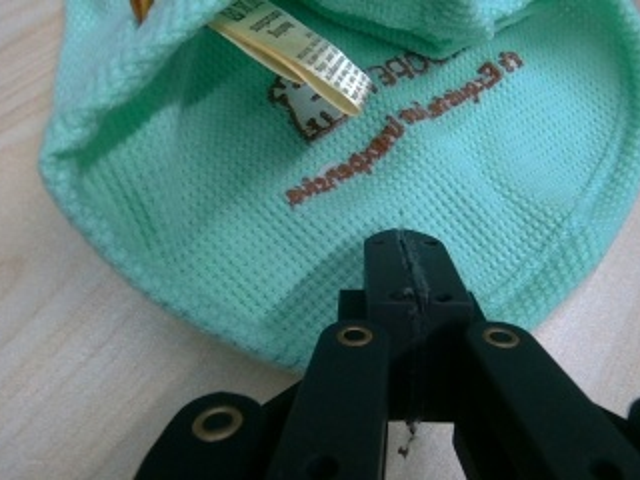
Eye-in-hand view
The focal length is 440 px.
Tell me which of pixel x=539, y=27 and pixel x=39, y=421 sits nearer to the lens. pixel x=39, y=421
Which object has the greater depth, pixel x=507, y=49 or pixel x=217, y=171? pixel x=507, y=49
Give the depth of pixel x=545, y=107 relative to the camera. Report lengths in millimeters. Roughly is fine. 136 mm
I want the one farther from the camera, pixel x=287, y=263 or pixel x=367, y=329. pixel x=287, y=263
